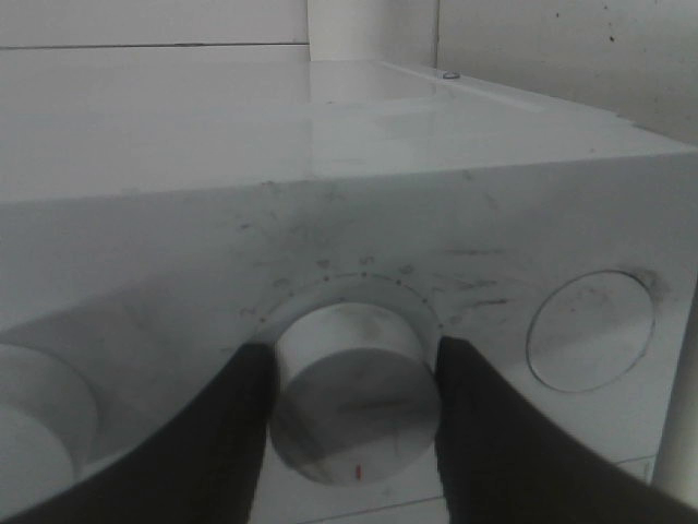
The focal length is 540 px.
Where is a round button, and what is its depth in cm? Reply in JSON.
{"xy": [589, 333], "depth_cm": 13.9}
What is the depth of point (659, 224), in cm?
13.2
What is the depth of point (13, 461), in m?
0.101
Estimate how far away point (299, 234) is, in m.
0.115
